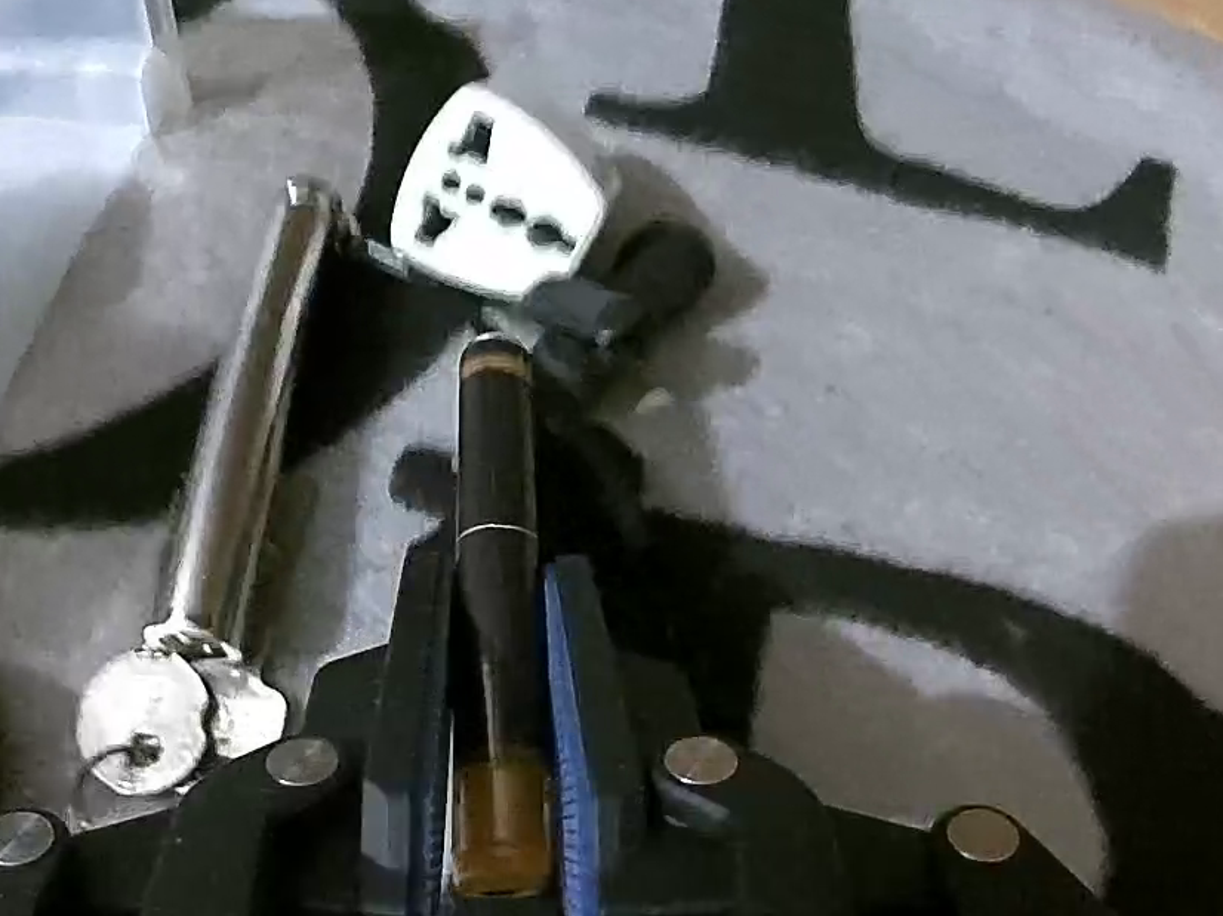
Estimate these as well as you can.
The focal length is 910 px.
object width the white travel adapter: 3.9 cm
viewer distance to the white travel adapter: 16.8 cm
